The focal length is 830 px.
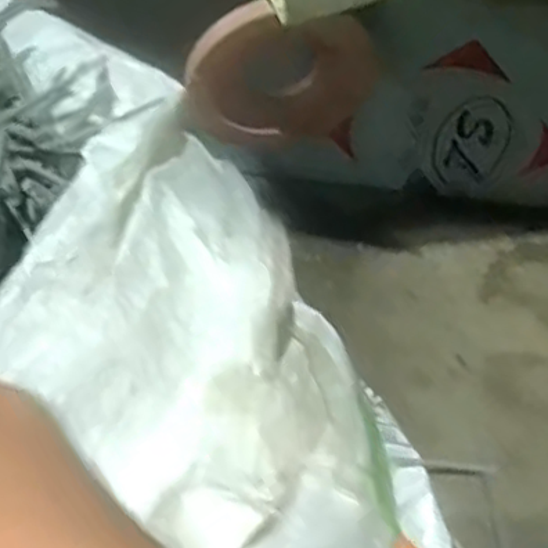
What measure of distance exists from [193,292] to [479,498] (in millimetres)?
325

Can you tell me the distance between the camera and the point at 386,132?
0.769 meters

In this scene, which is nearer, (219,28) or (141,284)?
(141,284)

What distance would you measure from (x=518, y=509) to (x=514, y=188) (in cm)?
31.0

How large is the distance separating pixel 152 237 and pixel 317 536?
0.735 feet

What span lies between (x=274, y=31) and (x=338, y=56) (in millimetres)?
75

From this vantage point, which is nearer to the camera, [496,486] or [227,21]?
[227,21]

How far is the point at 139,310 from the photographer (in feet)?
1.560

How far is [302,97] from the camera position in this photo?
0.712 meters

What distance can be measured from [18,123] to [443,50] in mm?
354

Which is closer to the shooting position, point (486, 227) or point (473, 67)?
point (473, 67)

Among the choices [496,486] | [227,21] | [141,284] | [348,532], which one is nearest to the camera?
[348,532]

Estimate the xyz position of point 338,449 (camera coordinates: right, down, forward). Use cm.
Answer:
(3.2, 8.7, 40.9)

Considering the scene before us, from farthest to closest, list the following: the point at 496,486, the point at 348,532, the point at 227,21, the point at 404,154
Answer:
1. the point at 404,154
2. the point at 496,486
3. the point at 227,21
4. the point at 348,532

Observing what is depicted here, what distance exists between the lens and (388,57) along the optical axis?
69.6cm

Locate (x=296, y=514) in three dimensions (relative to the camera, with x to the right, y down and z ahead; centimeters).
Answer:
(1.0, 10.3, 35.5)

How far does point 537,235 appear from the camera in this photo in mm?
824

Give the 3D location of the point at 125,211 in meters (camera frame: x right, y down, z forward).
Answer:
(-0.091, -0.038, 0.506)

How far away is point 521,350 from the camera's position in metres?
0.748

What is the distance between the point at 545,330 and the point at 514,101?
8.29 inches

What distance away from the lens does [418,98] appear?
2.410 ft

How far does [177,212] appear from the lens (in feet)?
1.724

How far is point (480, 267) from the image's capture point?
80.0cm
